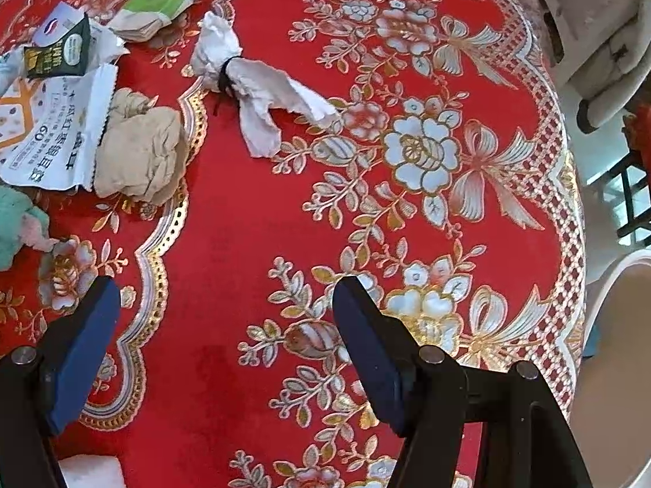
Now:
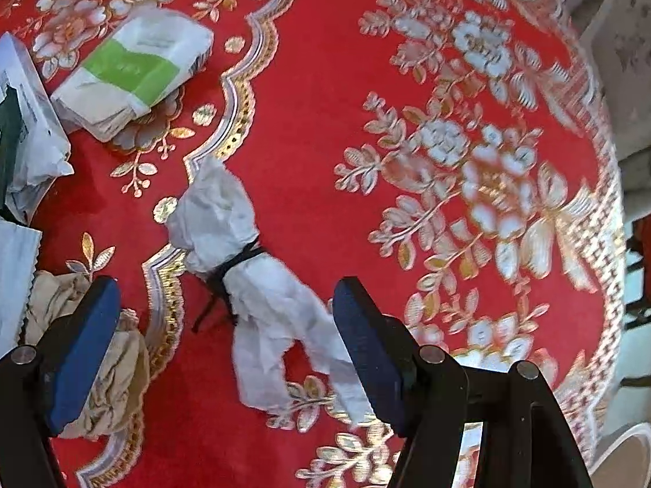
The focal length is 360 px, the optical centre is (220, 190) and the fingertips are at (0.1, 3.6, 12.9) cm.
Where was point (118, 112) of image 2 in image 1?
[152, 22]
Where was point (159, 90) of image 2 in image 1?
[175, 9]
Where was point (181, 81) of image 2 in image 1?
[187, 4]
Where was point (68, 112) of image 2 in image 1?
[118, 32]
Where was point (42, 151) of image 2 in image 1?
[108, 44]
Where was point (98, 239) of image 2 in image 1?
[147, 94]
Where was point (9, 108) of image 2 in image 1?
[83, 26]
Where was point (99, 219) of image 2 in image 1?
[146, 84]
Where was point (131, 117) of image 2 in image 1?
[161, 24]
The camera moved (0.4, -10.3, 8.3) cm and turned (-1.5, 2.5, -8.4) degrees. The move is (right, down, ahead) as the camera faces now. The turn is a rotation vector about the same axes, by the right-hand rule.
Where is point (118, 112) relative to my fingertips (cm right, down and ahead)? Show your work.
Same point in image 1: (152, 22)
Lens distortion: too large to triangulate
Depth by eye ≈ 15.4 cm
Right of the camera ≈ -4.6 cm
Down from the camera ≈ -3.5 cm
From the fingertips = (right, down, depth) - fingertips = (-4.6, -3.5, 15.4) - (0.1, 3.6, 12.9) = (-4.7, -7.1, 2.5) cm
Would the fingertips close on that exact spot? no
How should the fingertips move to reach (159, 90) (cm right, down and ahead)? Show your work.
Same point in image 1: (175, 9)
Lens distortion: too large to triangulate
Depth by eye ≈ 16.0 cm
Right of the camera ≈ -2.8 cm
Down from the camera ≈ -4.6 cm
From the fingertips = (right, down, depth) - fingertips = (-2.8, -4.6, 16.0) - (0.1, 3.6, 12.9) = (-2.9, -8.2, 3.1) cm
Would the fingertips close on that exact spot? no
